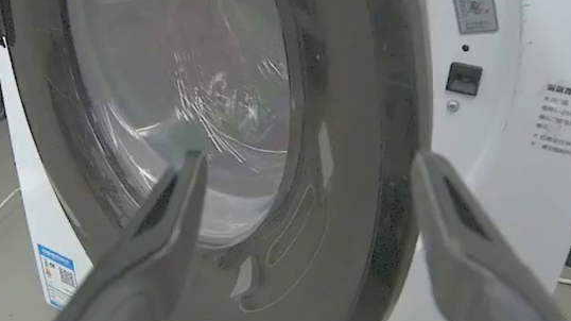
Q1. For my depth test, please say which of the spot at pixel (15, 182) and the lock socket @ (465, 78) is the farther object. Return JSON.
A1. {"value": "spot at pixel (15, 182)"}

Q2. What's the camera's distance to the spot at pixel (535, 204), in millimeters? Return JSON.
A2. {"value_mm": 365}

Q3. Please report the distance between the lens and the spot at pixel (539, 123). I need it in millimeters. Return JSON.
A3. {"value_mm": 341}

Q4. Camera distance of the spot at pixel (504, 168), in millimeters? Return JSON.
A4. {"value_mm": 366}

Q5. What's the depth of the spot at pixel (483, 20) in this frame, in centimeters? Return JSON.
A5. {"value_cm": 35.0}

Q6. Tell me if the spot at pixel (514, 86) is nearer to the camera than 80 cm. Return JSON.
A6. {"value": true}

